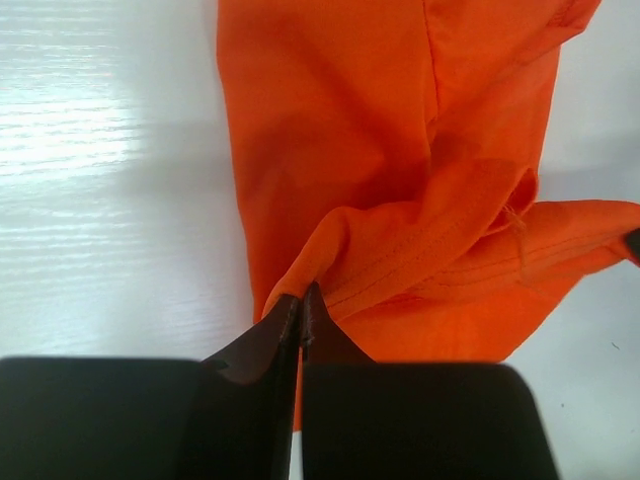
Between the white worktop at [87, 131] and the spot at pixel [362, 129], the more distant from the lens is the spot at pixel [362, 129].
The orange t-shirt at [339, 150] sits 7.6 inches from the camera.
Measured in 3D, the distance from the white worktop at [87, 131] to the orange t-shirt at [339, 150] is 4.3 inches.
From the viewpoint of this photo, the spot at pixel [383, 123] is 7.5 inches away.
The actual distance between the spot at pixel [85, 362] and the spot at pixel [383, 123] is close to 7.0 inches.
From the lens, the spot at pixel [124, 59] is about 6.3 inches away.
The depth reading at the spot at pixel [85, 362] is 1.3 inches.
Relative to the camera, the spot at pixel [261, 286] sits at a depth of 7.9 inches.
